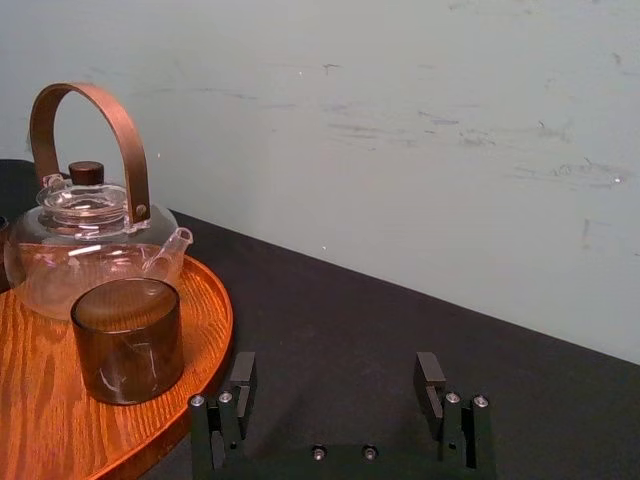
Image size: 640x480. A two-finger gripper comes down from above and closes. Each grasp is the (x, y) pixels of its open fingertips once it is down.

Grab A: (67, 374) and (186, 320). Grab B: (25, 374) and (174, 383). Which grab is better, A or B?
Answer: A

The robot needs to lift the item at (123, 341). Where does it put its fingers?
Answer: [[59, 355], [196, 329]]

